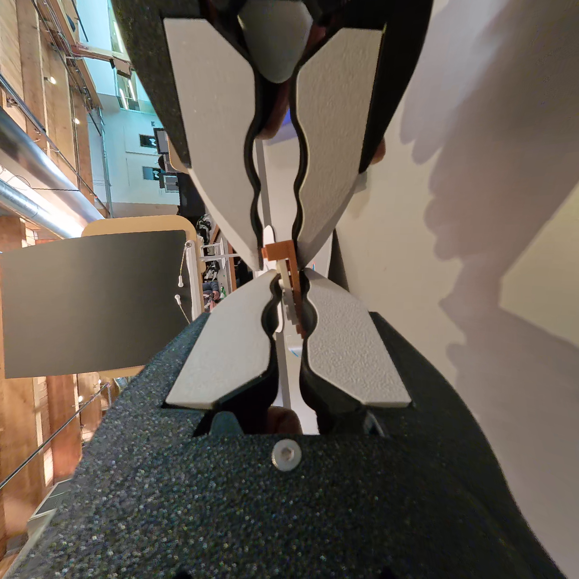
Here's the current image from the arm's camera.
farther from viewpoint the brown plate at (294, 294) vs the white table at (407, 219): white table
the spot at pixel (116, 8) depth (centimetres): 7.1
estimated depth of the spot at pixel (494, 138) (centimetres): 14.4
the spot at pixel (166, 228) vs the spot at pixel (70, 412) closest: spot at pixel (166, 228)
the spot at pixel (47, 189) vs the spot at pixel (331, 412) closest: spot at pixel (331, 412)
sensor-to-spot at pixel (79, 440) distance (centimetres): 445.1
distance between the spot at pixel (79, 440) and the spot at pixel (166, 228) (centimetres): 604.5
